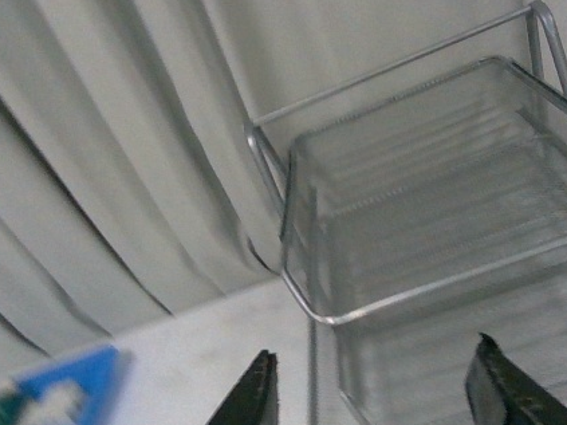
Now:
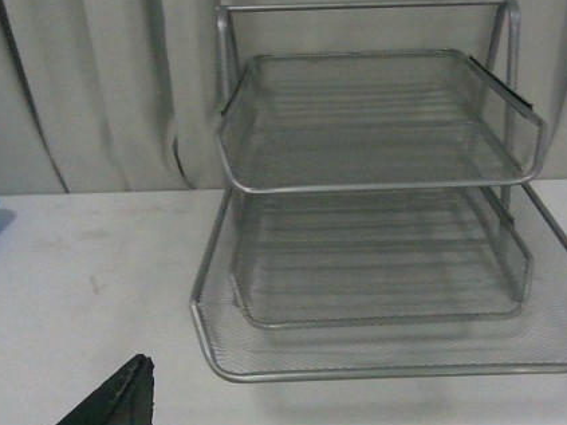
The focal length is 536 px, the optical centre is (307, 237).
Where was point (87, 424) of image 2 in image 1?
on the gripper
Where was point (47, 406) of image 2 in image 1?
out of view
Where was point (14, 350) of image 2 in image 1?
out of view
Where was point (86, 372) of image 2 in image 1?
out of view
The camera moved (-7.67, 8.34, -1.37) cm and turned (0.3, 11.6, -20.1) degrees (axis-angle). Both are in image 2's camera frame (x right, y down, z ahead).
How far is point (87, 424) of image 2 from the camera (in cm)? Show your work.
Same point in image 1: it moves with the camera, so can't triangulate
Depth ≈ 7.9 cm
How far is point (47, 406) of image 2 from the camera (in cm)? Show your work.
Same point in image 1: out of view, so can't triangulate
Depth ≈ 44.3 cm
